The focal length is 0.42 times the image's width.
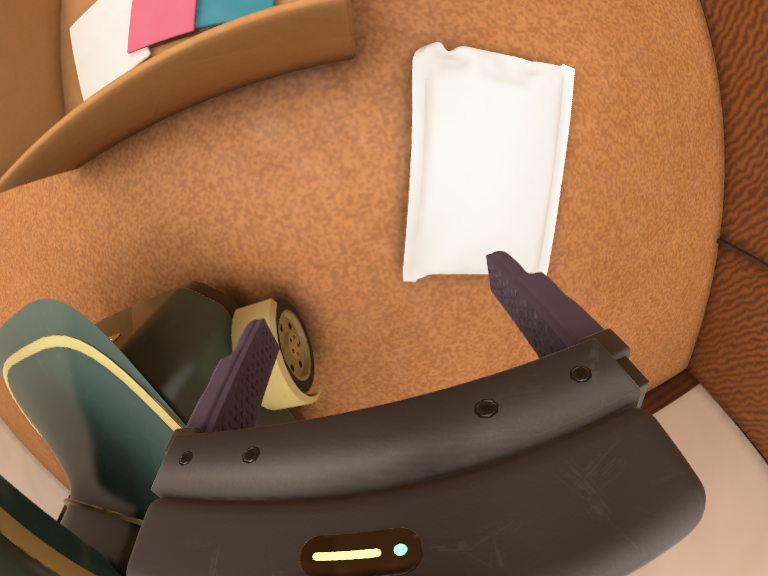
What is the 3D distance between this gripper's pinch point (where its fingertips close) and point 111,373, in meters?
0.216

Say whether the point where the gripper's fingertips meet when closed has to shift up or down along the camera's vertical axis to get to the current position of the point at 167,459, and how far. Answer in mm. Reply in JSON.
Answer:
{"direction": "down", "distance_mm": 36}

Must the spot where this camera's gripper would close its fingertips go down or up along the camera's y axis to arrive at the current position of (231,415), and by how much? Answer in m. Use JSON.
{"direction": "down", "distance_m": 0.038}

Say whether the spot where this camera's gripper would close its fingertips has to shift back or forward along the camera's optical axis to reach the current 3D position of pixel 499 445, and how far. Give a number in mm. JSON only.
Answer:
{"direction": "back", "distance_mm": 105}

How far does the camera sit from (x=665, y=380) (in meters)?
0.615

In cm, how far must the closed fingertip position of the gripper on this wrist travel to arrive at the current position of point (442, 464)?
10.8

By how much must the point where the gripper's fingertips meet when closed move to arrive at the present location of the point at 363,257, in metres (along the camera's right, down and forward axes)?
(-0.023, -0.048, 0.266)

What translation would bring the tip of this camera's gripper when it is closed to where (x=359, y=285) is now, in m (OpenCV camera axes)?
(-0.030, -0.011, 0.284)

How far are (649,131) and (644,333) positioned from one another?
413 millimetres

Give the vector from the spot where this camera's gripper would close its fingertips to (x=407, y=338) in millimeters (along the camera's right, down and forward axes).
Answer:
(39, 68, 328)

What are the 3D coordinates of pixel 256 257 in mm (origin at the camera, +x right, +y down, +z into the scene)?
(-172, -41, 409)

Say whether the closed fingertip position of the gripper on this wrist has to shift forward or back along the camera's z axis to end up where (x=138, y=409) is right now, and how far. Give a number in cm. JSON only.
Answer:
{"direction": "forward", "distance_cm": 3.9}

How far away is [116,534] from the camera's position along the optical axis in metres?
0.164

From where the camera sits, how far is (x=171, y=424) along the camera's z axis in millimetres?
202

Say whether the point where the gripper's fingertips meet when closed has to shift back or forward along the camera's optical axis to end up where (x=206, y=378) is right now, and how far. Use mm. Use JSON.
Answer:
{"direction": "forward", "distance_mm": 117}

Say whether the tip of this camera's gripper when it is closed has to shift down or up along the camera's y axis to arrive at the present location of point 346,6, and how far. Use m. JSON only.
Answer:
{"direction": "up", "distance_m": 0.202}

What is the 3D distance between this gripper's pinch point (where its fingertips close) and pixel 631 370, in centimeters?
11.2

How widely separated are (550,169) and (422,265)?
20.6 centimetres

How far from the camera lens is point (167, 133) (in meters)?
0.322

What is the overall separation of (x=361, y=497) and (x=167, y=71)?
296mm
